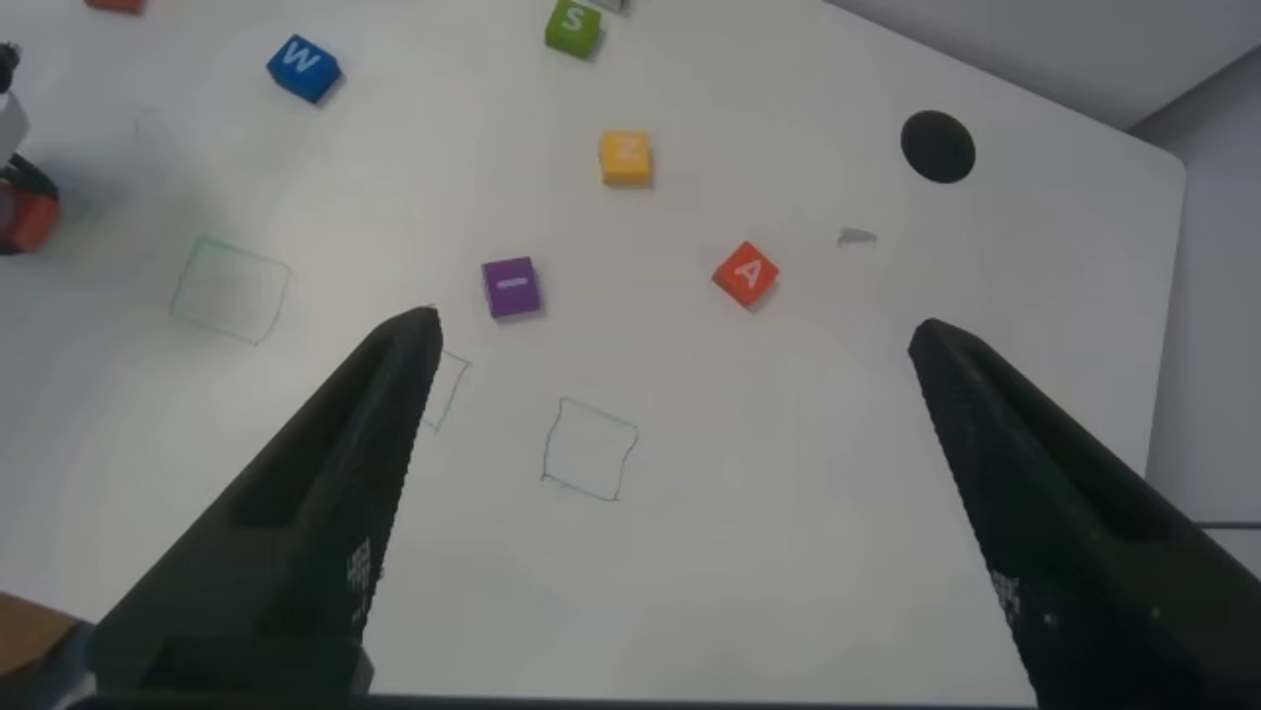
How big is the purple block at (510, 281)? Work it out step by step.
Actual size ~ 3.1 cm
Opposite edges: (506, 261), (516, 312)
Size in the image = sqrt((516 - 506)**2 + (312 - 261)**2) = 52 px
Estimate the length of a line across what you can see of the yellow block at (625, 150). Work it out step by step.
Actual size ~ 3.5 cm
Opposite edges: (625, 131), (625, 184)
Size in the image = 184 - 131 = 53 px
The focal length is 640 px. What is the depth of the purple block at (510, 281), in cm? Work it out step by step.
Depth = focal length * actual size / size in the image = 640 * 3.1 / 52 = 38.2 cm
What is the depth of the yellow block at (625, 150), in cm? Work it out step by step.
Depth = focal length * actual size / size in the image = 640 * 3.5 / 53 = 42.3 cm
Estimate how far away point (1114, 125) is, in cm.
51.5
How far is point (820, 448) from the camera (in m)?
0.403
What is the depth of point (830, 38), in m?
0.474
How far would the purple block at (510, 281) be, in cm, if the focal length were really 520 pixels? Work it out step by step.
Depth = focal length * actual size / size in the image = 520 * 3.1 / 52 = 31.0 cm
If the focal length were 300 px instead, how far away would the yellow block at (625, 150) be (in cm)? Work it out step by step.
Depth = focal length * actual size / size in the image = 300 * 3.5 / 53 = 19.8 cm
